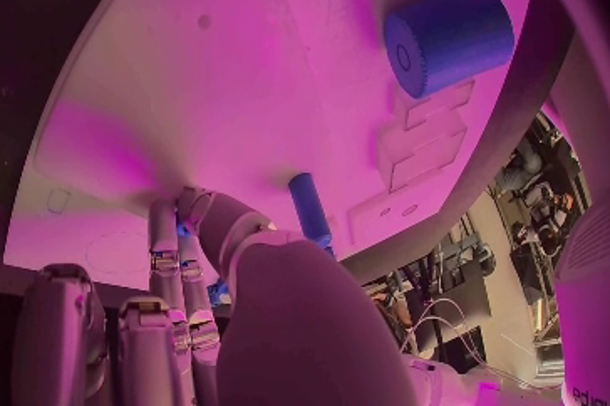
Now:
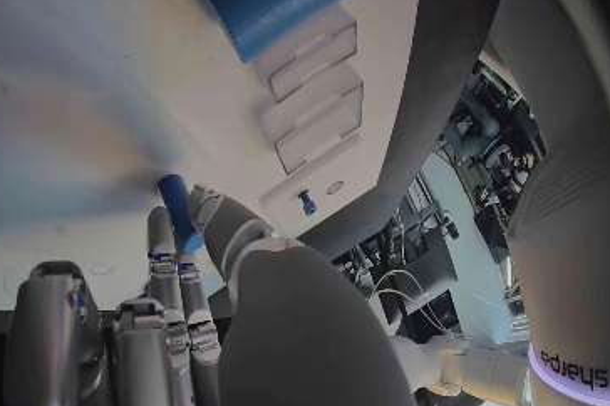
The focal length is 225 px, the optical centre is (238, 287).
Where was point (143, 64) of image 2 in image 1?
[319, 61]
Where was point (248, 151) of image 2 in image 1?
[360, 165]
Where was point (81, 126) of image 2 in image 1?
[242, 98]
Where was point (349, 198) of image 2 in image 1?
[413, 221]
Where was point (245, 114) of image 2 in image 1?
[371, 132]
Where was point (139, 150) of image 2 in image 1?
[281, 140]
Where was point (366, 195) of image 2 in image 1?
[427, 220]
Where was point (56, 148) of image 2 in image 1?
[208, 111]
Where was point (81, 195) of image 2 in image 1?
[209, 170]
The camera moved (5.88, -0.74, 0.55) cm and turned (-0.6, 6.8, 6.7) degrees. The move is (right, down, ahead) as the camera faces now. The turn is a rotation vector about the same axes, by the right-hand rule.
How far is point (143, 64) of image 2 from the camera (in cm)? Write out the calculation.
In image 1: (319, 61)
Lens distortion: too large to triangulate
Estimated depth ≈ 7.5 cm
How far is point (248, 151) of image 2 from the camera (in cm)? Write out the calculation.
In image 1: (360, 165)
Lens distortion: too large to triangulate
Estimated depth ≈ 15.3 cm
